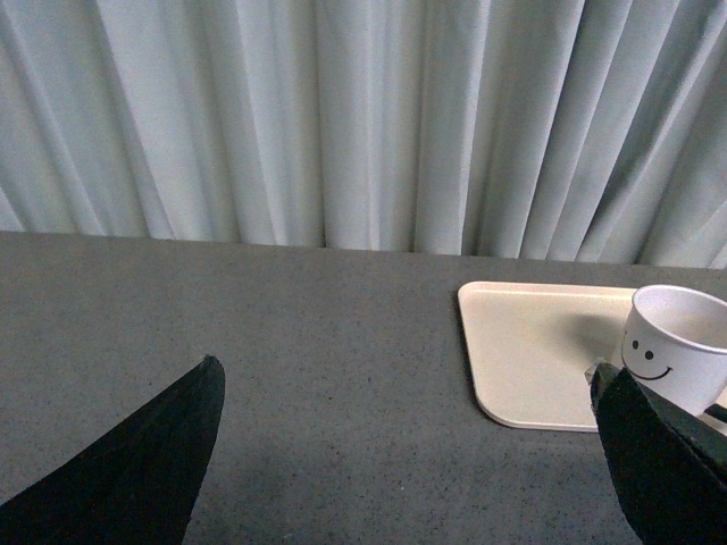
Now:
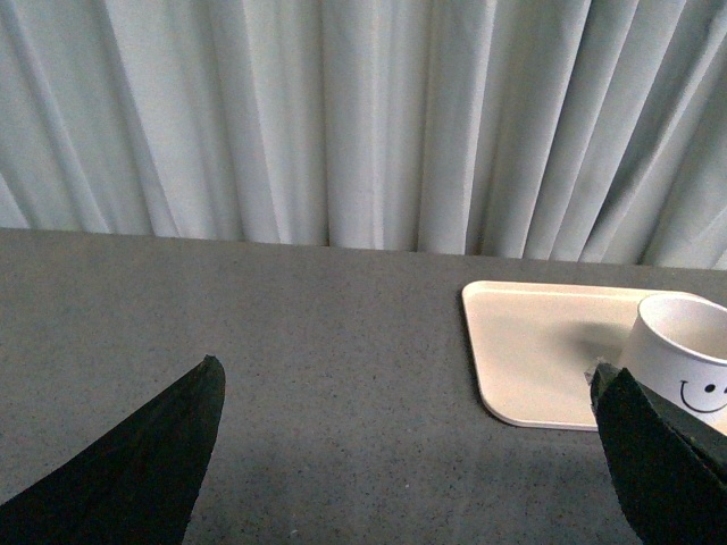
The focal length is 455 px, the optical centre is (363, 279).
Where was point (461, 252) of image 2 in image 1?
[457, 252]
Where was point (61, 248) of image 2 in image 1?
[57, 251]
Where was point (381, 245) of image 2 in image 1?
[376, 246]
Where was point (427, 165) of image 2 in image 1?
[423, 165]
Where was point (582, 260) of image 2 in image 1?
[578, 260]
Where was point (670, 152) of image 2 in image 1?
[666, 151]
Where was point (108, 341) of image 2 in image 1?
[103, 344]
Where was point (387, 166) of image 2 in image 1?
[383, 166]
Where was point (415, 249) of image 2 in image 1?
[411, 249]
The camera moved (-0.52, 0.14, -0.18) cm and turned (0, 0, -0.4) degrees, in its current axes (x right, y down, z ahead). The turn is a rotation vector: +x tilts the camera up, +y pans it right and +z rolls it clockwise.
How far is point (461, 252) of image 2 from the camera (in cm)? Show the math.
In image 1: (457, 252)
Lens distortion: small
With the camera's turn undone = (457, 252) rotated by (0, 0, 0.4) degrees = (457, 253)
Disparity in x = 457 - 461 = -4 px, too small to triangulate
Estimated depth ≈ 66.3 cm
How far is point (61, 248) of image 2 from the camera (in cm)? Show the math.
In image 1: (57, 251)
Lens distortion: small
With the camera's turn undone = (57, 251) rotated by (0, 0, 0.4) degrees = (57, 249)
Disparity in x = 57 - 61 = -4 px, too small to triangulate
Estimated depth ≈ 66.8 cm
